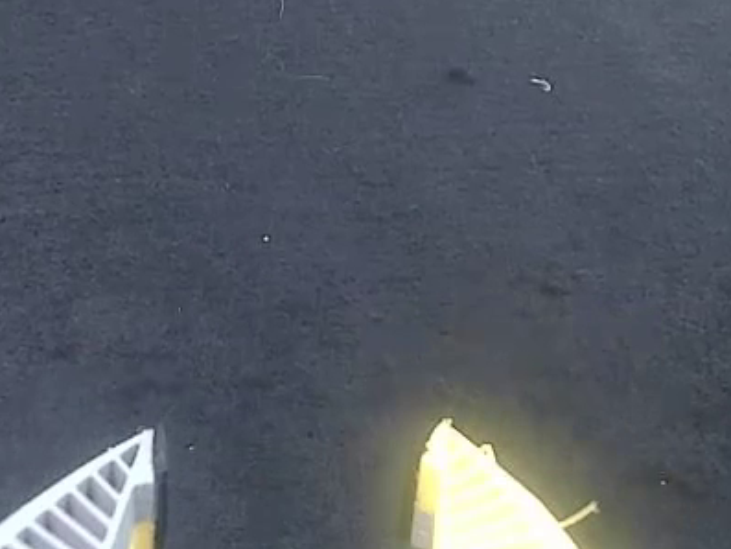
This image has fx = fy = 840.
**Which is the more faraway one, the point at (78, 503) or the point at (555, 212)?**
The point at (555, 212), I'd say.

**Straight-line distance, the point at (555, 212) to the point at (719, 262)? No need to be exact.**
My estimate is 0.06 m.

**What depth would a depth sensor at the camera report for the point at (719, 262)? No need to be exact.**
It's roughly 0.30 m from the lens.

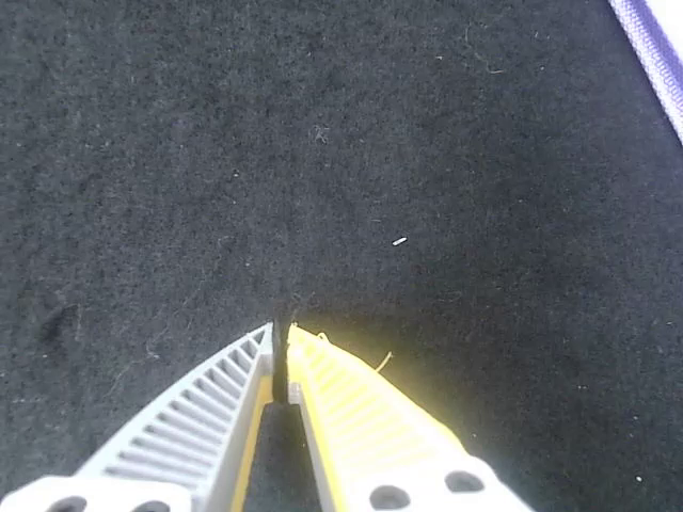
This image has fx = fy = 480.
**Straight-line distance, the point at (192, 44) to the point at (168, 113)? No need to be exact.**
My estimate is 0.02 m.

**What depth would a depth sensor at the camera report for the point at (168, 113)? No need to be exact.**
It's roughly 0.15 m from the lens.

